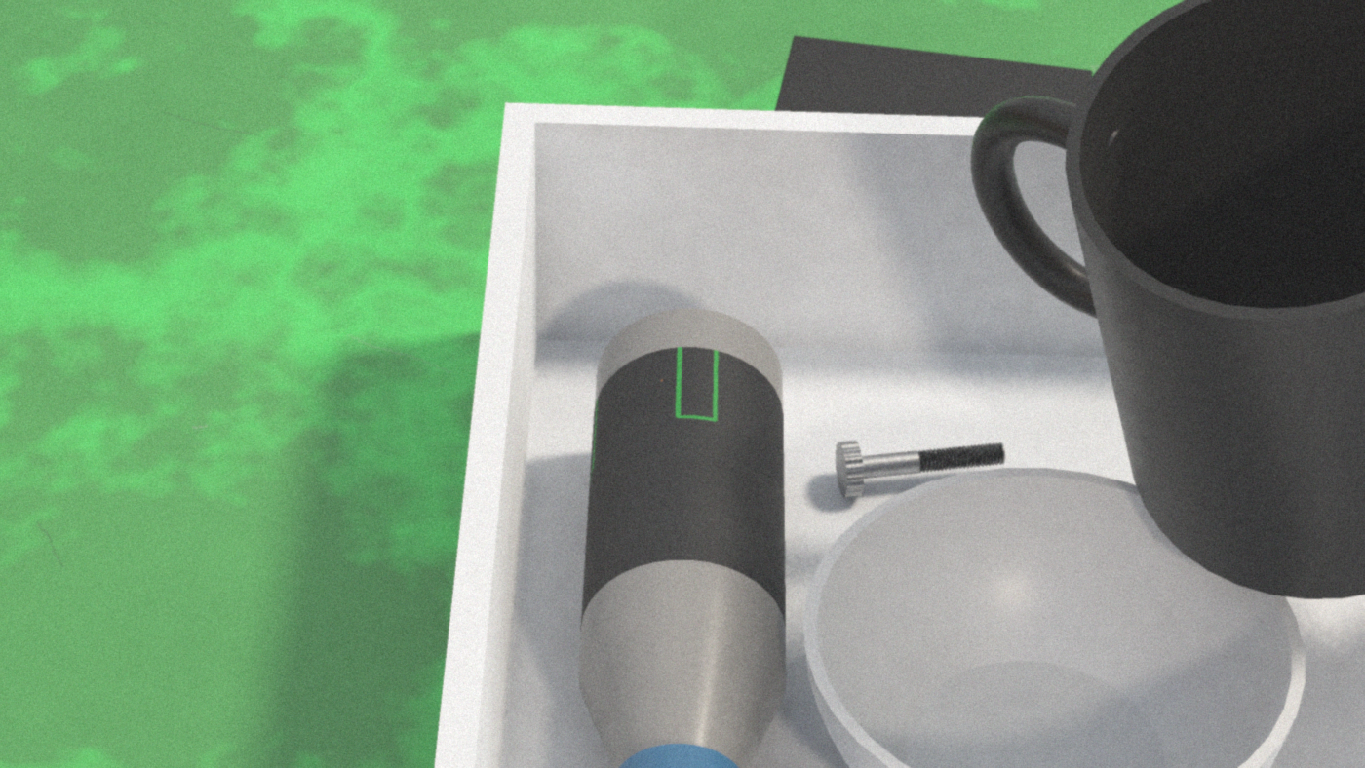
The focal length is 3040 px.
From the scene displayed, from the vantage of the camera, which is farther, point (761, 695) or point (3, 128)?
point (3, 128)

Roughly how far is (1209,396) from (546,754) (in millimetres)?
180

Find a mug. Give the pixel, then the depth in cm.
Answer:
(1228, 216), 70.9 cm

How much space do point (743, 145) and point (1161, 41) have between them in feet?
0.498

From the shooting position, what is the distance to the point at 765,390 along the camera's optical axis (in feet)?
2.450

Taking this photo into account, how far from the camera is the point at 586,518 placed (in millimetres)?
767

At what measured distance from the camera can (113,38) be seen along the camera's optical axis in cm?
92.8

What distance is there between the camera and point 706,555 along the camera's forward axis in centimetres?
69.0

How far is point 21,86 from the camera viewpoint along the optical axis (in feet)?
2.977

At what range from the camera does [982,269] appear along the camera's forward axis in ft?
2.628

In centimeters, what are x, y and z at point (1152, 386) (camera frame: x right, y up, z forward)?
(10.0, -0.1, 64.4)

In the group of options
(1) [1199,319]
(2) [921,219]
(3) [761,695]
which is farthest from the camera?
(2) [921,219]

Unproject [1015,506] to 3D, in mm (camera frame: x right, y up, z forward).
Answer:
(79, -29, 722)

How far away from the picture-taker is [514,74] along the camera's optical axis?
0.918 m

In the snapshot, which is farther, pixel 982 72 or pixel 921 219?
pixel 982 72

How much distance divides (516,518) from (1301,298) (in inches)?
7.73

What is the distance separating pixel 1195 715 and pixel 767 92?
0.283 m

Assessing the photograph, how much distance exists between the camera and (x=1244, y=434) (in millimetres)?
636
